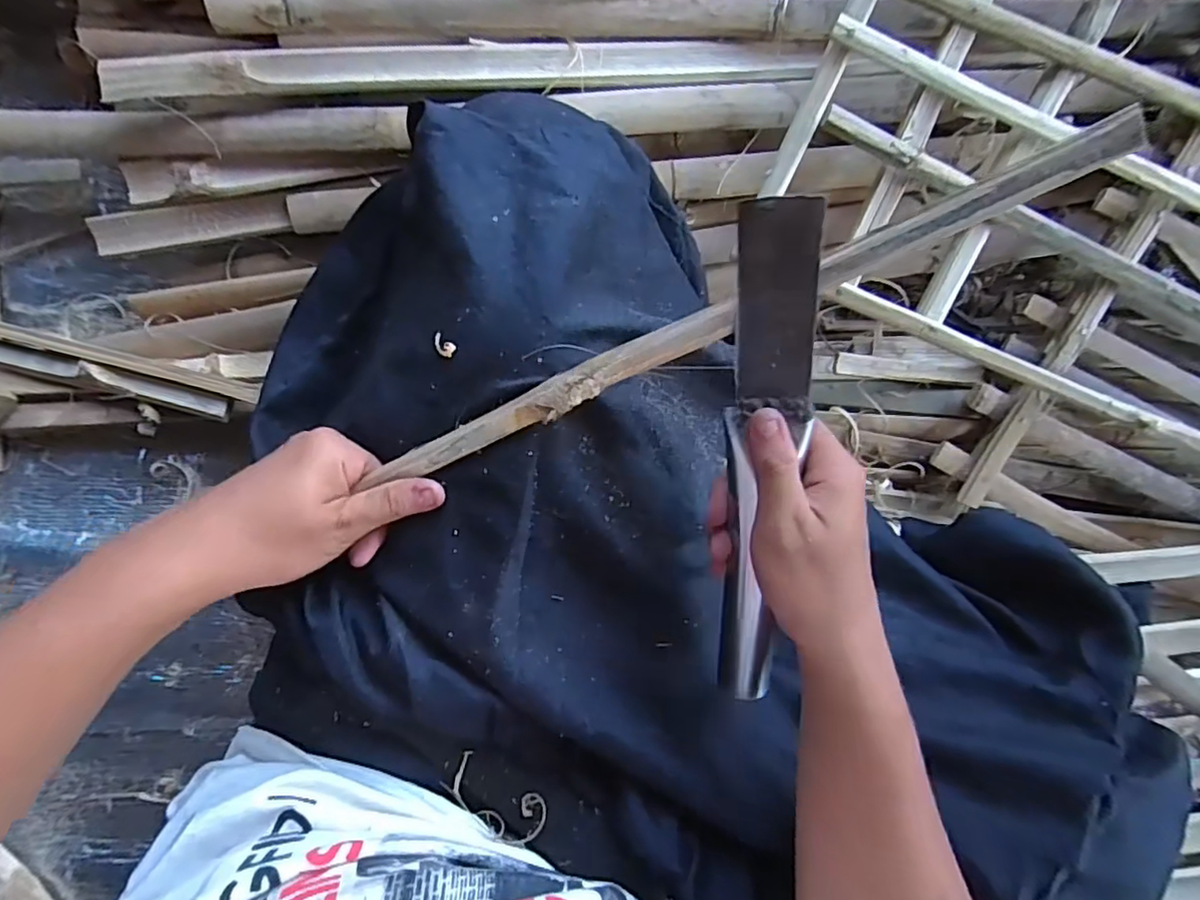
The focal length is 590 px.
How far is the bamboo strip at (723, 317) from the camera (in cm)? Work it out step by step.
Endpoints: (363, 486), (1146, 122)
Real size ≈ 39.6 cm
Apparent size = √((1146 - 363)² + (486 - 122)²) = 863 px
Distance from the camera = focal length · real size / apparent size = 590 · 39.6 / 863 = 27.1 cm
